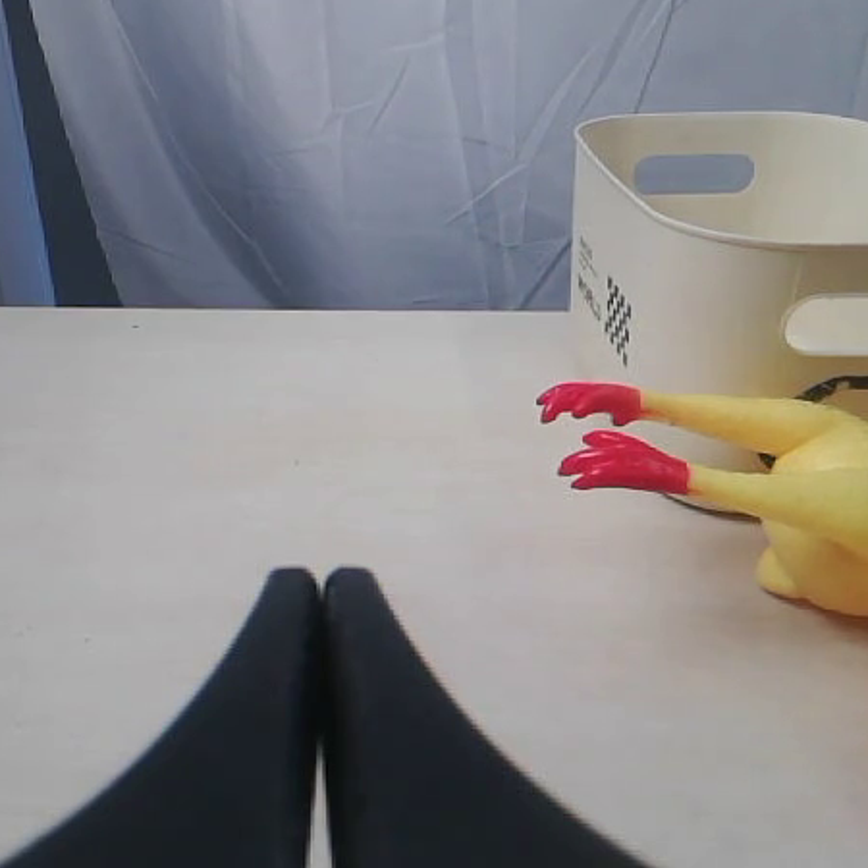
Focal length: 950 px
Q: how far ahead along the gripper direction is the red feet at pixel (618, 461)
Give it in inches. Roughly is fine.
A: 9
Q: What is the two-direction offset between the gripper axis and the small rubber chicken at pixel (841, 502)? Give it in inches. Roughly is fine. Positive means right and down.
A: (8, 4)
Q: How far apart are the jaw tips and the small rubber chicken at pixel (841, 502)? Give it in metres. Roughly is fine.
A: 0.30
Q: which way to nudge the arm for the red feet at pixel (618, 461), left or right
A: right
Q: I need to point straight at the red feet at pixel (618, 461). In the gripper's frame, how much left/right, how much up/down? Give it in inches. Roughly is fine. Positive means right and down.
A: (4, 3)
